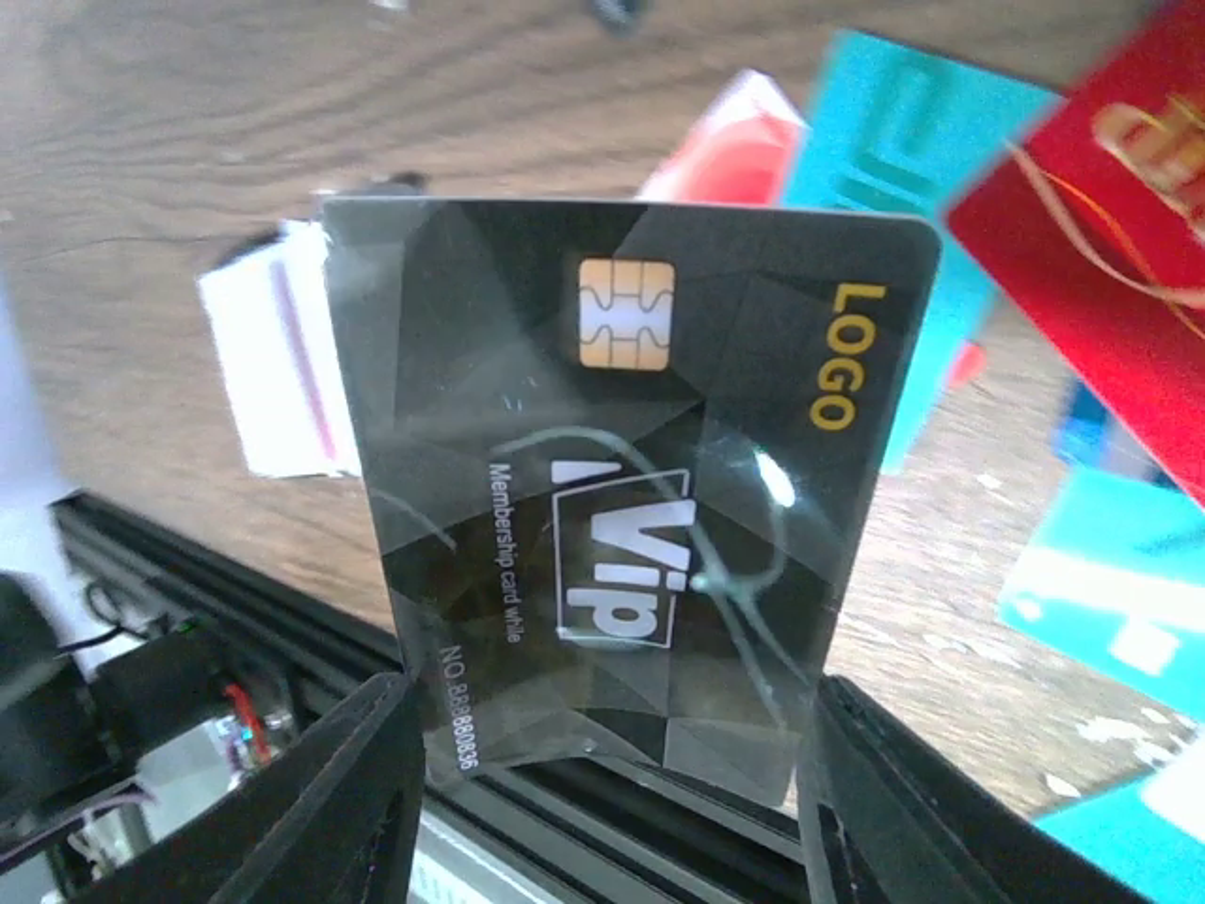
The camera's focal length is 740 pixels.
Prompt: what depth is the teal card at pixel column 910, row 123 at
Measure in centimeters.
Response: 15.4 cm

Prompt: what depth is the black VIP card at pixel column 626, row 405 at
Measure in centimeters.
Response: 7.3 cm

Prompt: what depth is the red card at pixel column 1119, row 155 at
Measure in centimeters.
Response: 13.4 cm

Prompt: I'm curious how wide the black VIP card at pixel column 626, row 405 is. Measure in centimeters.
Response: 5.3 cm

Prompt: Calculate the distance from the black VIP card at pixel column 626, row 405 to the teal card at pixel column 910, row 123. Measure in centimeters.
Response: 12.2 cm

